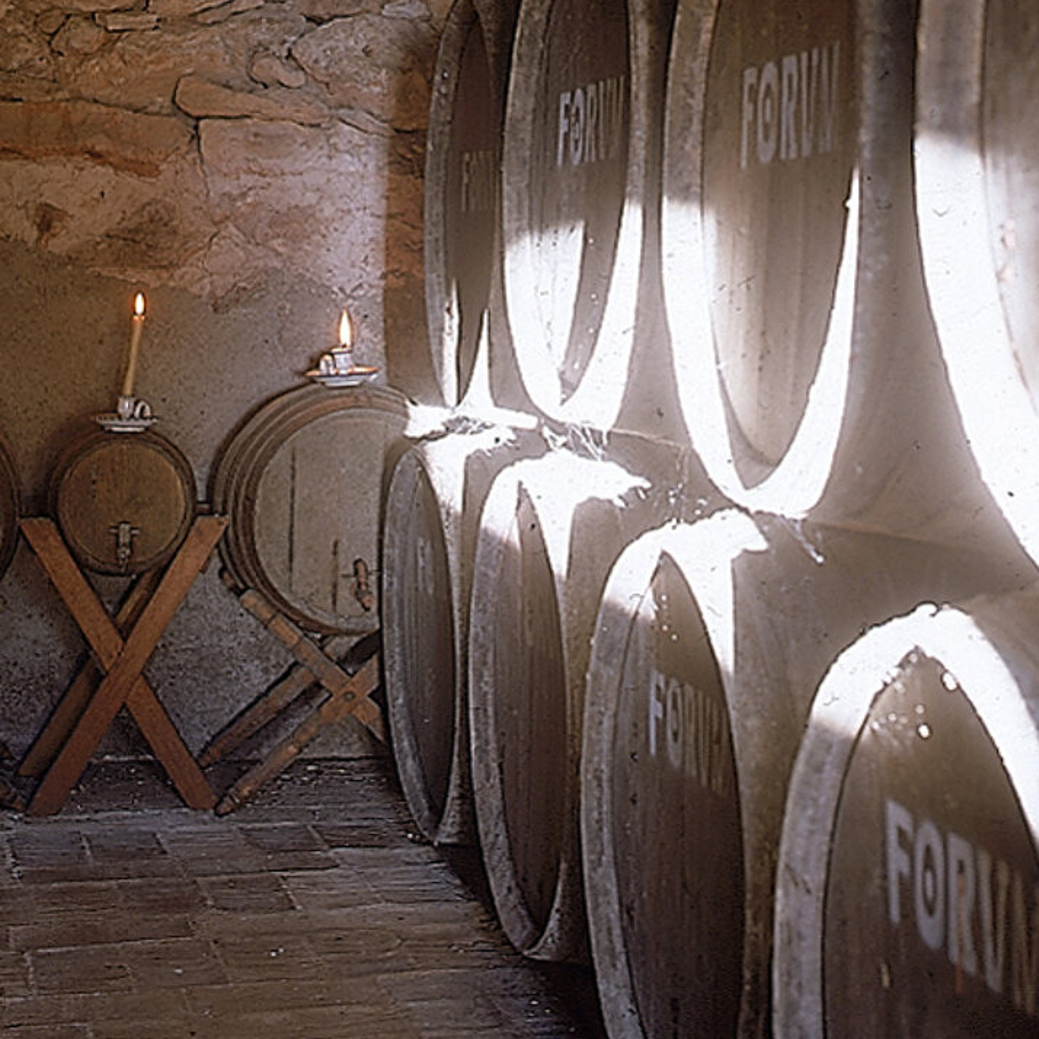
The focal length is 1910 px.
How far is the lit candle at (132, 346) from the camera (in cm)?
489.5
